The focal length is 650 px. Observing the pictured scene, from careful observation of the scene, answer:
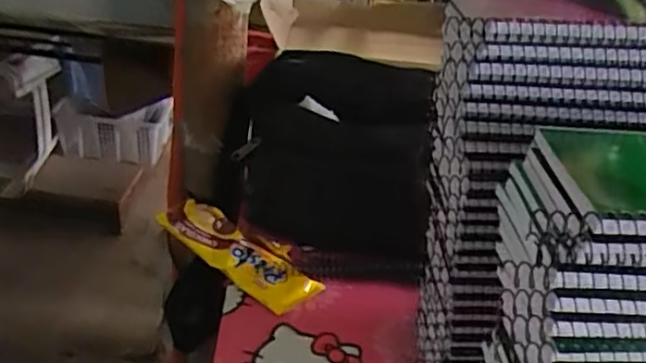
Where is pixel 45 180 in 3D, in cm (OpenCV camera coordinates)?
(-86.5, -0.4, 203.8)

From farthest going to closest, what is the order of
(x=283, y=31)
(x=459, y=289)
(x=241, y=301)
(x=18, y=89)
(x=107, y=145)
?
(x=107, y=145) > (x=18, y=89) > (x=283, y=31) > (x=241, y=301) > (x=459, y=289)

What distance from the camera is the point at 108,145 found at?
2.077 metres

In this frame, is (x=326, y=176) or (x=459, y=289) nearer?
(x=459, y=289)

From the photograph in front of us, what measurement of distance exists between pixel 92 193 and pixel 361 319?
5.322ft

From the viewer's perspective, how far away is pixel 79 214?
6.495 feet

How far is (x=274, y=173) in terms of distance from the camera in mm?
643

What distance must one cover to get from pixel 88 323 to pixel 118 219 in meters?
0.338

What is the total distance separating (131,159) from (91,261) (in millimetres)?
371

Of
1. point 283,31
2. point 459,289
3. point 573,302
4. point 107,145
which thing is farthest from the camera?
point 107,145

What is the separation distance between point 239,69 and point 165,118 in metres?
1.495

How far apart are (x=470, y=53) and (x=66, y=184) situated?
1888 millimetres

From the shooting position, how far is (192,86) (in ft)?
2.093

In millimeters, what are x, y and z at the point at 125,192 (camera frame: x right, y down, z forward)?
(-601, 32, 1987)

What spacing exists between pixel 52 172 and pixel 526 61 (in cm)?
193.9

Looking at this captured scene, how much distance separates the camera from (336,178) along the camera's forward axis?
0.594m

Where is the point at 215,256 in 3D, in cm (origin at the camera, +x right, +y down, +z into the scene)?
(-9.6, 6.6, 58.1)

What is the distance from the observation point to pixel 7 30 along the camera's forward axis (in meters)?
1.553

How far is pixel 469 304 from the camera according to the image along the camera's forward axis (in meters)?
0.430

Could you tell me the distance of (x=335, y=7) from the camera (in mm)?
1083

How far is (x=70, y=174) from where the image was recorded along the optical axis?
204.6 cm

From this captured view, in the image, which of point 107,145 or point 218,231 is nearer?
point 218,231
